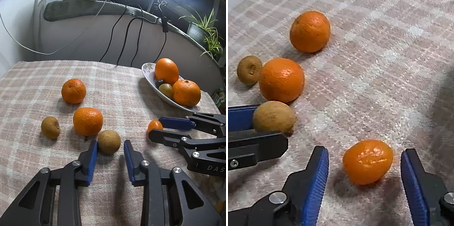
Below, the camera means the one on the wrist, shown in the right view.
Prompt: The small orange at (368, 162) — how wide is it in reality? Use centimeters. Digits only.
Response: 2.8

